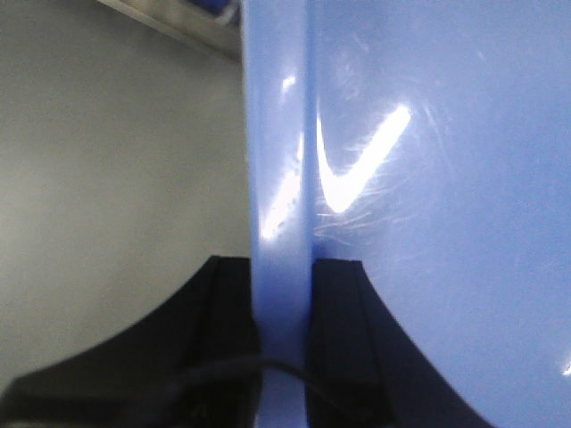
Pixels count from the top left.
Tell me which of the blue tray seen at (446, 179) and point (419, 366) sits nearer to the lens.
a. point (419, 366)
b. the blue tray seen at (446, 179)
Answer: a
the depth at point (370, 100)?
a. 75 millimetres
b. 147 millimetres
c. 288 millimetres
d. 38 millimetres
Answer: b
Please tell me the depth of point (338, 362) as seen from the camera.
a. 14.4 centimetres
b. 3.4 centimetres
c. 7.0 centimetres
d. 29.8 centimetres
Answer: c
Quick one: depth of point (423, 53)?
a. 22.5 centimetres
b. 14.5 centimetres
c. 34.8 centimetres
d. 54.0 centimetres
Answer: b
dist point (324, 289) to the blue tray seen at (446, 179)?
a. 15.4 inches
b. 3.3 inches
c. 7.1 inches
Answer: b
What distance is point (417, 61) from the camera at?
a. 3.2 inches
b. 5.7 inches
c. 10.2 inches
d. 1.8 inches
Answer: b
